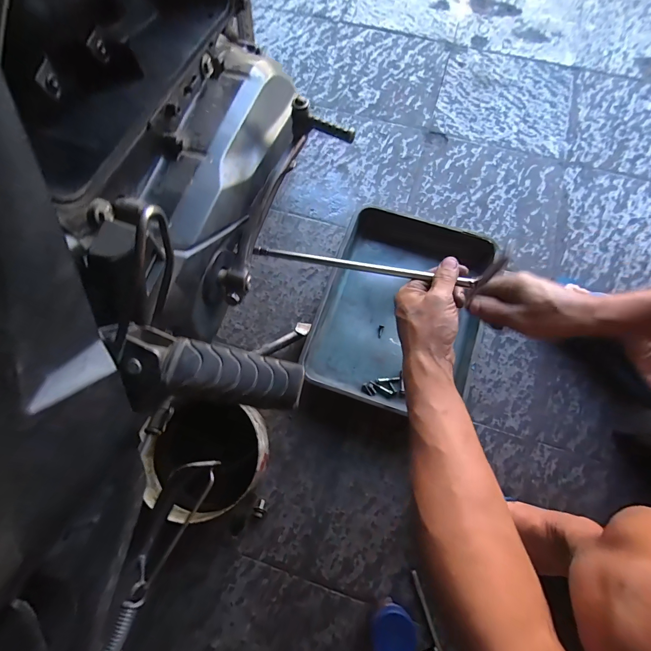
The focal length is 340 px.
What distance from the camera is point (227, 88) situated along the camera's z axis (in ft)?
1.047

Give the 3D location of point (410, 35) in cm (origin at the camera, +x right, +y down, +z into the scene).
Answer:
(21.2, -72.6, 83.9)

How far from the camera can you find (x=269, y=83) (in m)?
0.350

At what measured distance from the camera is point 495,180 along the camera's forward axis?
703 mm

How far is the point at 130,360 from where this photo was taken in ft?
0.634

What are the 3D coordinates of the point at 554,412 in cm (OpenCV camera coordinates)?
(38.4, 14.5, 56.2)

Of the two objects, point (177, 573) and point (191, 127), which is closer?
point (191, 127)

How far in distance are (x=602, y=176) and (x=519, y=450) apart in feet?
1.953

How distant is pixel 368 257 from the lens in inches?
26.25

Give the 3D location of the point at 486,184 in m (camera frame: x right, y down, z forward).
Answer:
(0.336, -0.295, 0.699)

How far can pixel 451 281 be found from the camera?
1.176 ft

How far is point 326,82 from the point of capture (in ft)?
2.628

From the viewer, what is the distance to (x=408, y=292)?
376 millimetres

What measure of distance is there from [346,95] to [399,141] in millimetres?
177

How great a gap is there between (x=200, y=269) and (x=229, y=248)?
56 millimetres

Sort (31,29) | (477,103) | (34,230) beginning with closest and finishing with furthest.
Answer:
(34,230), (31,29), (477,103)

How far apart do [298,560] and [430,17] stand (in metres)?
1.228

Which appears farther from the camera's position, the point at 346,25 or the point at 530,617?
the point at 346,25

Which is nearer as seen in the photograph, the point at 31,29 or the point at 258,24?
the point at 31,29

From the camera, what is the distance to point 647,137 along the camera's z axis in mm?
726

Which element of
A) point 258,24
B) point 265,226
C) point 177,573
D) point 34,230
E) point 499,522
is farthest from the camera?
point 258,24

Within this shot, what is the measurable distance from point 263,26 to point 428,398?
1031mm

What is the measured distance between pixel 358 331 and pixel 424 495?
0.350 m
